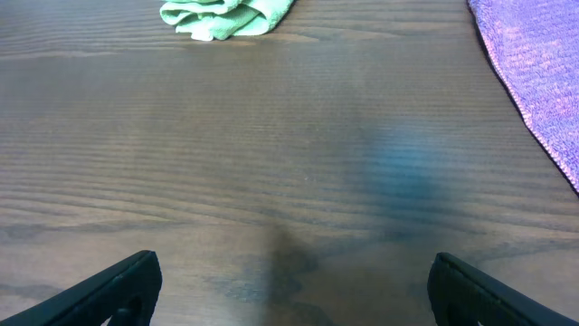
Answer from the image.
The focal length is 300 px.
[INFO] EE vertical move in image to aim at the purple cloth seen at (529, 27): up
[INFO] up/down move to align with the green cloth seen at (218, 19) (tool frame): 7.3 centimeters up
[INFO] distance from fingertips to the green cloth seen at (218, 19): 26.5 centimeters
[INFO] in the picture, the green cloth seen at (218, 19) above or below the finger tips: above
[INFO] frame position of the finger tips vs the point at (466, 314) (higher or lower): higher
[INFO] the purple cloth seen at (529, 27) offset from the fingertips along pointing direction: 20.1 centimeters
